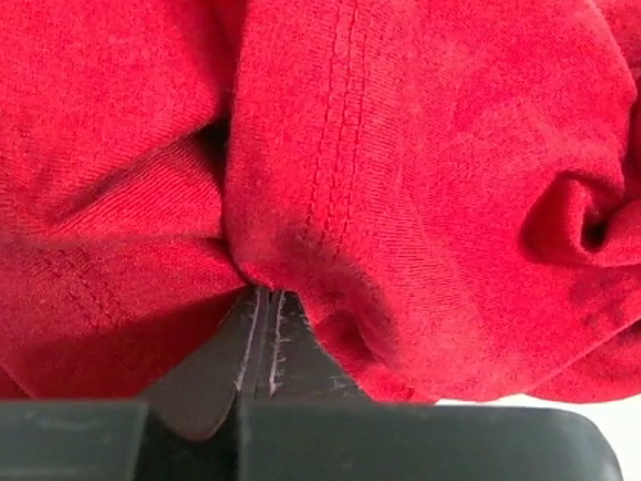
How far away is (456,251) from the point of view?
15.7 cm

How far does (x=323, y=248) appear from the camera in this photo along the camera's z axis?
11.9 cm

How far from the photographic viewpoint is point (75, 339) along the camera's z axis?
118 mm

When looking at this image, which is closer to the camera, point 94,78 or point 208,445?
point 208,445

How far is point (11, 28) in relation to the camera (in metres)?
0.090

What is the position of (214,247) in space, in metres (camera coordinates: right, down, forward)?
(-0.022, 0.001, 0.124)

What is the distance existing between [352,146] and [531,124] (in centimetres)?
8.1

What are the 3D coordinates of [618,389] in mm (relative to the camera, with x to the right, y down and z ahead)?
(100, 50, 205)

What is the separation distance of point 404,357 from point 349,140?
0.192 ft

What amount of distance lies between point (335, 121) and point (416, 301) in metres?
0.048

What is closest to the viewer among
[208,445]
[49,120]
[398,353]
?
[208,445]

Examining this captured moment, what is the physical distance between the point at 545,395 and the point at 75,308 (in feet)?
0.513

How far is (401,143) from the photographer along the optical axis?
0.128 metres

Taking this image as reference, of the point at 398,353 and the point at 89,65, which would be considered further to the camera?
the point at 398,353

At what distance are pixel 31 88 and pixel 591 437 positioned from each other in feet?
0.299

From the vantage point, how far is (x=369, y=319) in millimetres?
138

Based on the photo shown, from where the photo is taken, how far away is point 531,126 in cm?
17.3

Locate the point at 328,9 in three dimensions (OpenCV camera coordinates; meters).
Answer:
(0.001, -0.042, 0.108)

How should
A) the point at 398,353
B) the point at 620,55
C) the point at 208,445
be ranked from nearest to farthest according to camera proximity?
1. the point at 208,445
2. the point at 398,353
3. the point at 620,55

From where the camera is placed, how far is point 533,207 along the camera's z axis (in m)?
0.178

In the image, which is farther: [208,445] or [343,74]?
[343,74]

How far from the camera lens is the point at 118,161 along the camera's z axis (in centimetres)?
9.9
